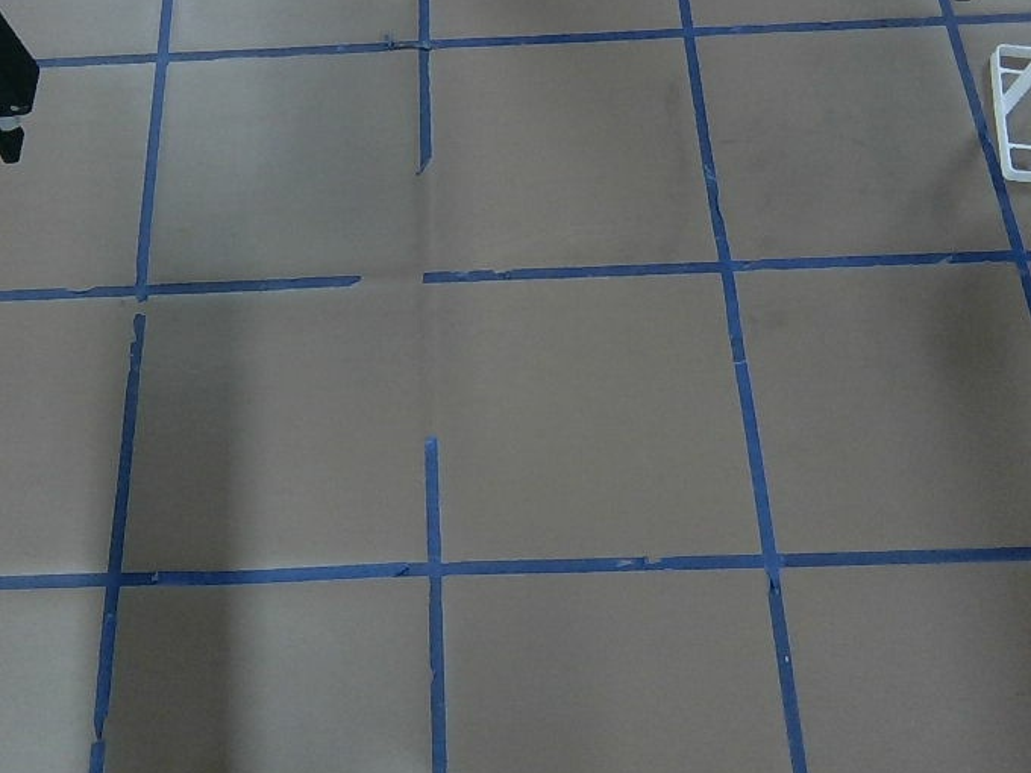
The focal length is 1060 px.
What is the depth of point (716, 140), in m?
0.924
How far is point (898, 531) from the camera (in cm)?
77.7
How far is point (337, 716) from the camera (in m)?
0.745
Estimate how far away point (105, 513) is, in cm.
81.5
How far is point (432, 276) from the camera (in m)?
0.883
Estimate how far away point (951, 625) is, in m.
0.749
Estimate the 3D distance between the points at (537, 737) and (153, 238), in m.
0.503
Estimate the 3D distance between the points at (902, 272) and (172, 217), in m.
0.614
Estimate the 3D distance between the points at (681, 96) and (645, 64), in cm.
4.5
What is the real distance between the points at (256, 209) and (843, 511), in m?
0.527
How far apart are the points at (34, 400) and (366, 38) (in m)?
0.438
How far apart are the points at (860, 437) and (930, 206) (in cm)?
21.6
